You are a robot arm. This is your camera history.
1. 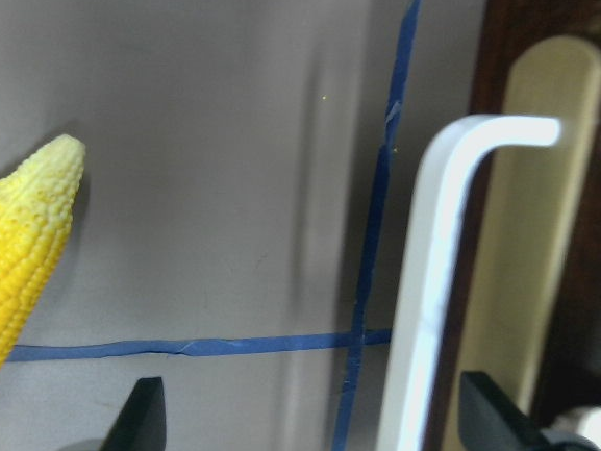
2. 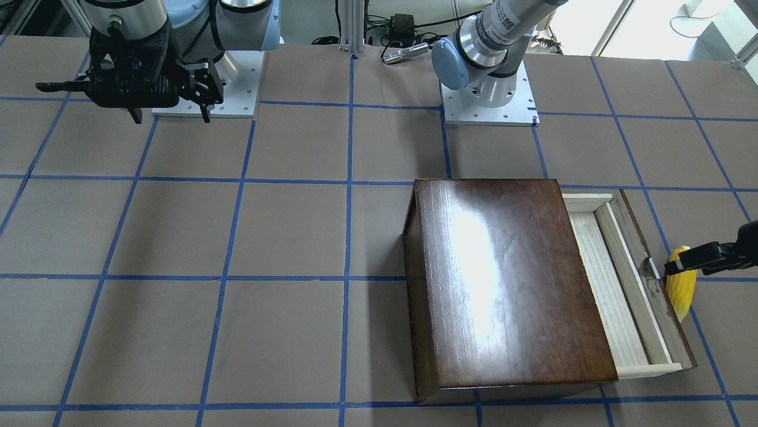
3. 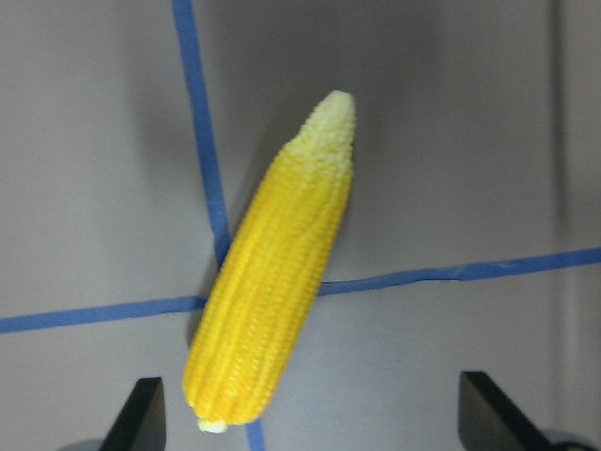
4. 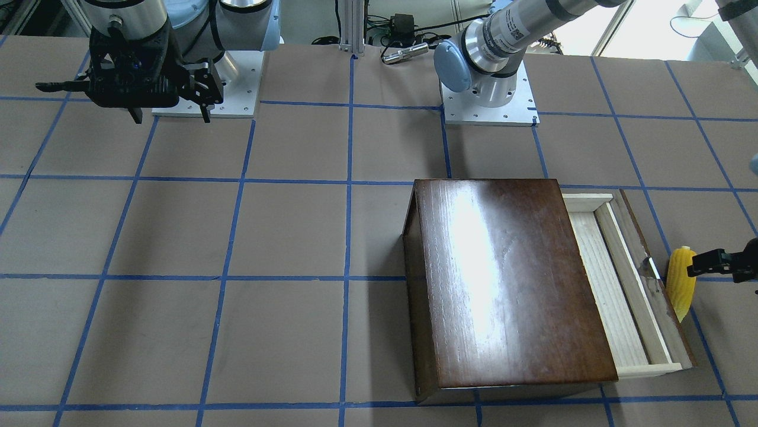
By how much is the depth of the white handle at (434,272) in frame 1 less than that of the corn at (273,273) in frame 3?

0.105 m

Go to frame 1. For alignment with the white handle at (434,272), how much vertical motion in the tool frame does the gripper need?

0.044 m up

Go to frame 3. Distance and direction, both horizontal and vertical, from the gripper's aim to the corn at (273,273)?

0.012 m to the left, 0.018 m up

